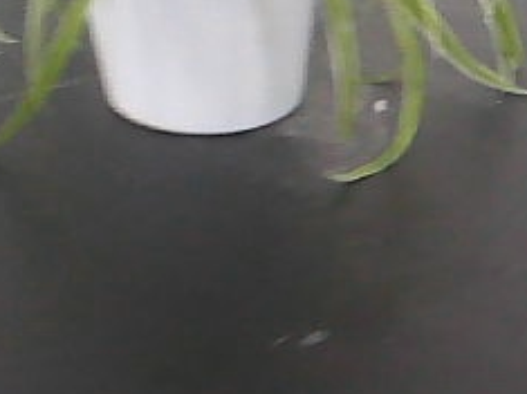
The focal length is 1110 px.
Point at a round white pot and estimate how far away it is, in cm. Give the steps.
Location: (198, 30)
Opposite edges: (93, 41), (310, 35)
Size in pixels = √((310 − 93)² + (41 − 35)²) = 217 px
Actual size ≈ 14.7 cm
Distance = focal length × actual size ÷ size in pixels = 1110 × 14.7 ÷ 217 = 75.2 cm
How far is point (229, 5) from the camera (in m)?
0.693
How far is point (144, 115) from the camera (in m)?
0.766
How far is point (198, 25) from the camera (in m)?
0.701
